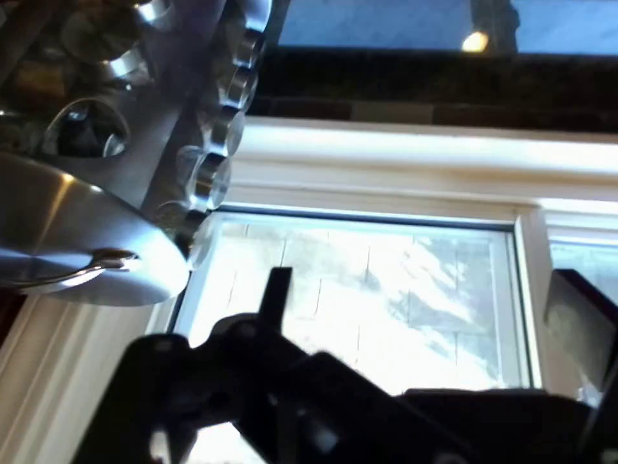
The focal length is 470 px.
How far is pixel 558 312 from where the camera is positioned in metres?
0.149

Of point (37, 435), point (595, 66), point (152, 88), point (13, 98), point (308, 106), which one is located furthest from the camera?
point (308, 106)

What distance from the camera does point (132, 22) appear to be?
30.1 centimetres

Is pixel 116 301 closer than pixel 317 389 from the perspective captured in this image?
No

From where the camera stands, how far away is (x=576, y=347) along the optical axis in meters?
0.137

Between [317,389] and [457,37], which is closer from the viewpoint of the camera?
[317,389]

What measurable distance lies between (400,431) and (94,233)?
24.2 cm

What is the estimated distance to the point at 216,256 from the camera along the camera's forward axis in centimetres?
58.9

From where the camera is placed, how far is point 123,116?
28.7 cm

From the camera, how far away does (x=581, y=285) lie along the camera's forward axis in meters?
0.137

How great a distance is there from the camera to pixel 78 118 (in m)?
0.274

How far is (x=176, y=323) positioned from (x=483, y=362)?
0.344 m

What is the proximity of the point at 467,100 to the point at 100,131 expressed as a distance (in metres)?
0.425

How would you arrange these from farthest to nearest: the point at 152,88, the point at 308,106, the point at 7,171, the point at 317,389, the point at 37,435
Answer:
the point at 308,106, the point at 37,435, the point at 152,88, the point at 7,171, the point at 317,389

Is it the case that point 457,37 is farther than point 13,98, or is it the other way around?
point 457,37

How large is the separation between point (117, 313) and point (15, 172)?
271 mm

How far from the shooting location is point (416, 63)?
530 mm

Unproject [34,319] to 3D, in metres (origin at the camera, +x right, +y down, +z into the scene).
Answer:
(-0.251, 0.081, 0.445)

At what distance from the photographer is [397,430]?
7.5 cm

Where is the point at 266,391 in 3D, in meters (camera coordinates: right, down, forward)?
(-0.009, 0.034, 0.100)

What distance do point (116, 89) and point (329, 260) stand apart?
0.337 metres

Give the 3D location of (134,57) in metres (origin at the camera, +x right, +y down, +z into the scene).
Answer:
(-0.106, -0.106, 0.294)

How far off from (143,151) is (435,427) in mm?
263
